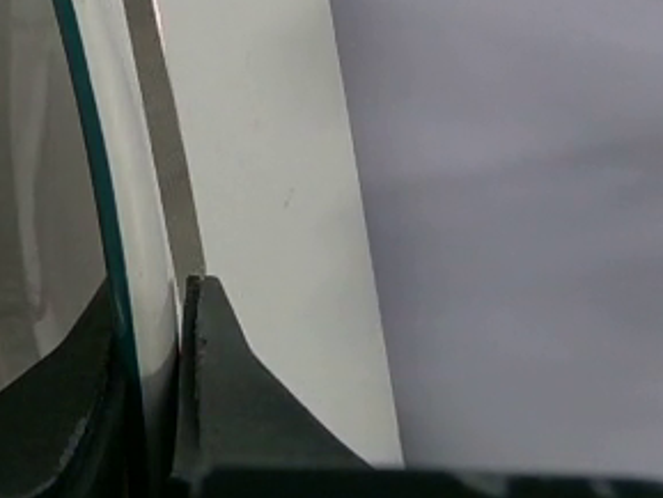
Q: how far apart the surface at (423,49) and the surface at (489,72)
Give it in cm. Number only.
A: 5.5
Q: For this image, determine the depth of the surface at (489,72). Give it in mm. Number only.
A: 716
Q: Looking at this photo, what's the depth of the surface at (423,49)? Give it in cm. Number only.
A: 72.8
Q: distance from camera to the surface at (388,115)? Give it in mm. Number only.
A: 759
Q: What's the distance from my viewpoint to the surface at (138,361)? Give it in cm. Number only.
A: 10.2
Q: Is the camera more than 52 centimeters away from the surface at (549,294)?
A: yes
